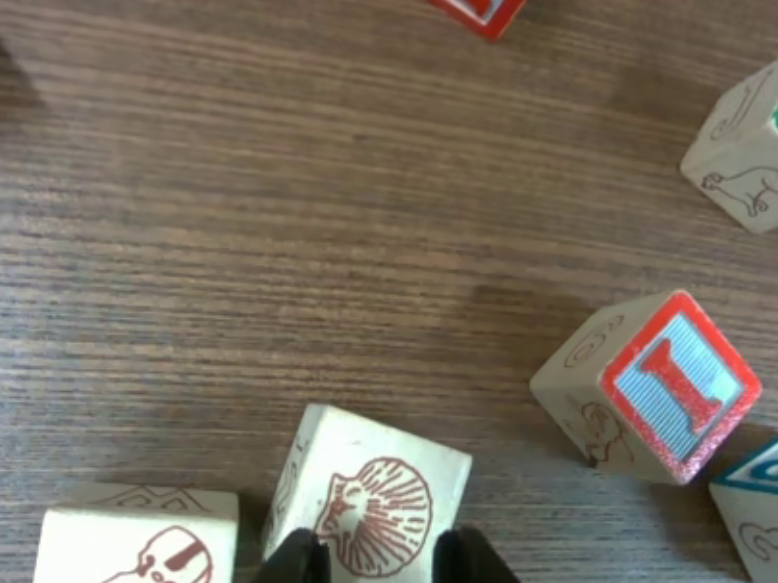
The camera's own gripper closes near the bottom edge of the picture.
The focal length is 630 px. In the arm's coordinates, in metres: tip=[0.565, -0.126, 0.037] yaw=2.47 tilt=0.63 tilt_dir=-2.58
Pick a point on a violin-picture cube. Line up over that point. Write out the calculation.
Violin-picture cube: at (141, 578)
Going straight down, the gripper lands at: (365, 543)
Error right in the image: about -0.037 m
Error up in the image: about -0.005 m
Image right, in the arm's axes = (cos(yaw), sin(yaw)) = (cos(2.47), sin(2.47)) = (-0.783, 0.622)
Image up, in the arm's axes = (-sin(yaw), cos(yaw)) = (-0.622, -0.783)
Move = error right * image right + error up * image up = -0.037 * (-0.783, 0.622) + (-0.005) * (-0.622, -0.783) = (0.032, -0.019) m
New position = tip + move = (0.565, -0.126) + (0.032, -0.019) = (0.597, -0.145) m
Length of the move = sqrt(0.032^2 + (-0.019)^2) = 0.037 m
Lined up already (within 0.02 m)? 0.037 >= 0.02, so no
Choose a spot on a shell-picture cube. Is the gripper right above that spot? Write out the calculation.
Shell-picture cube: at (374, 510)
Going straight down, the gripper lands at: (365, 543)
Error right in the image: about 0.001 m
Error up in the image: about 0.006 m
Image right, in the arm's axes = (cos(yaw), sin(yaw)) = (cos(2.47), sin(2.47)) = (-0.783, 0.622)
Image up, in the arm's axes = (-sin(yaw), cos(yaw)) = (-0.622, -0.783)
Move = error right * image right + error up * image up = 0.001 * (-0.783, 0.622) + 0.006 * (-0.622, -0.783) = (-0.005, -0.004) m
New position = tip + move = (0.565, -0.126) + (-0.005, -0.004) = (0.560, -0.130) m
Length of the move = sqrt((-0.005)^2 + (-0.004)^2) = 0.006 m
Lined up (within 0.02 m)? 0.006 < 0.02, so yes
